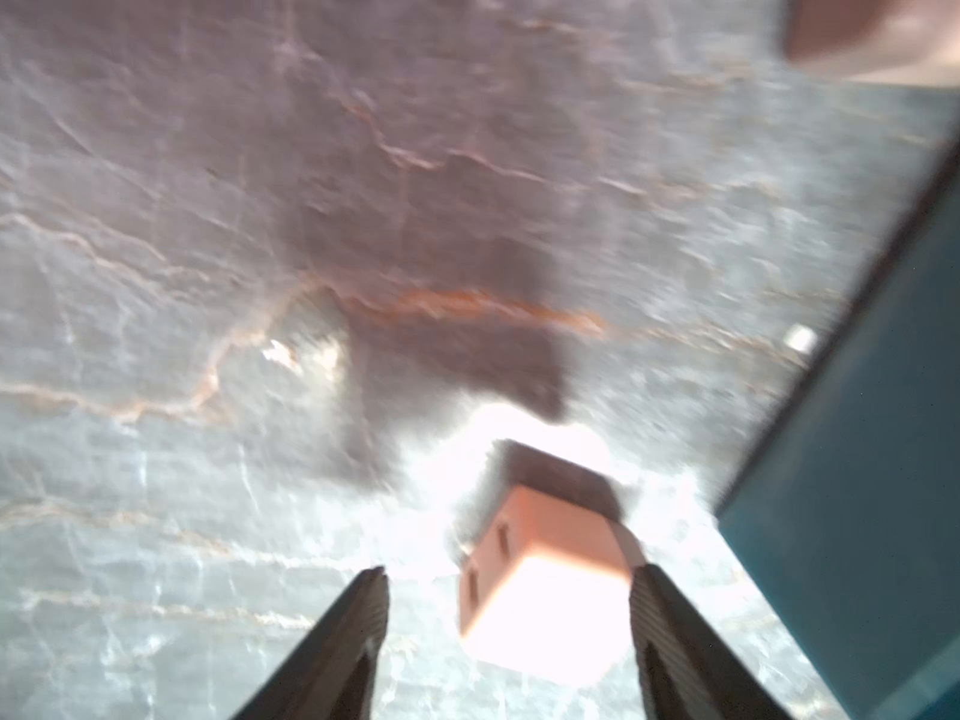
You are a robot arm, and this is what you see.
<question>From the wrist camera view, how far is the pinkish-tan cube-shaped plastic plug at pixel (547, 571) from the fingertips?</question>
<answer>0.5 in</answer>
